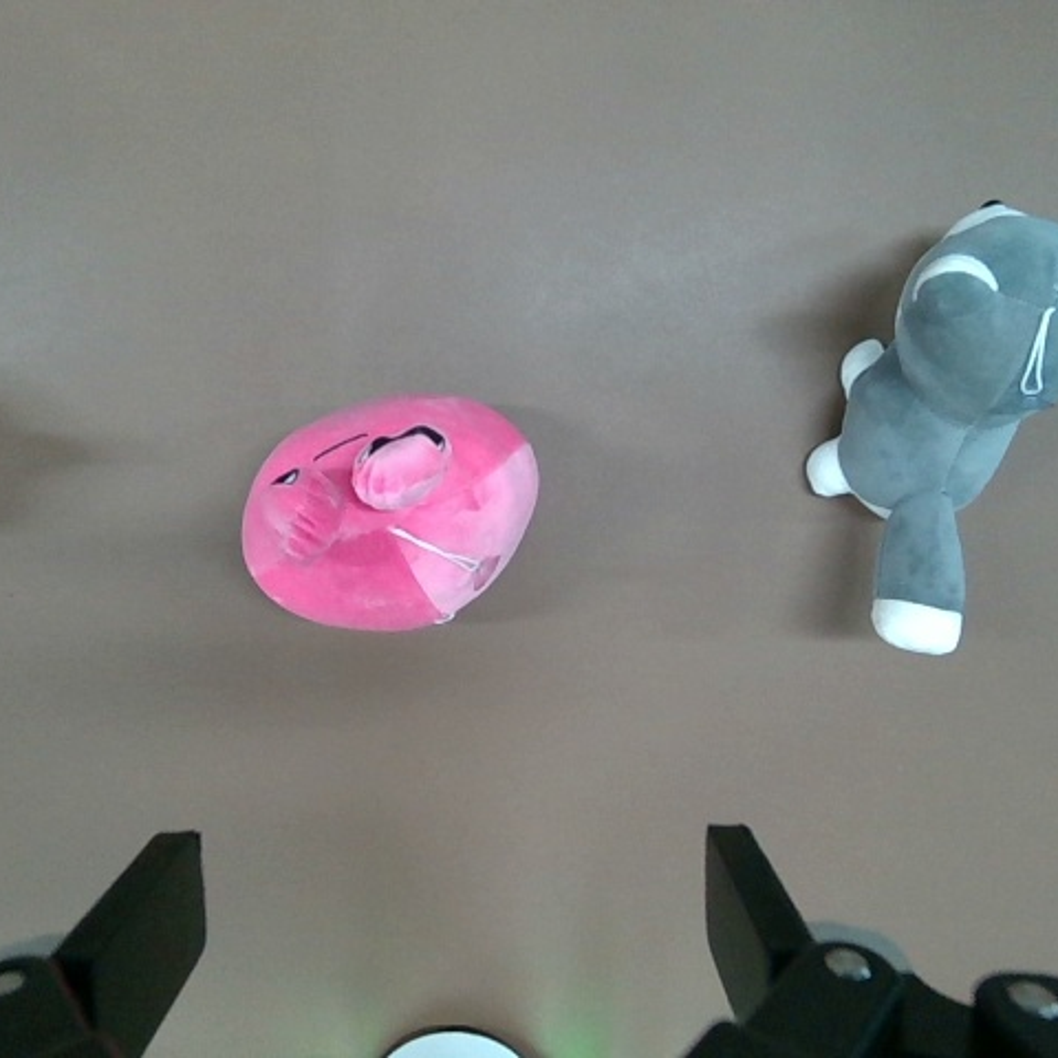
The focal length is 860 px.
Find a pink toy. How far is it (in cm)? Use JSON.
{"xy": [386, 512], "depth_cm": 46.4}
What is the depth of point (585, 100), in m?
0.570
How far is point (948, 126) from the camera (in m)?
0.571
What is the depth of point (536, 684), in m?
0.641
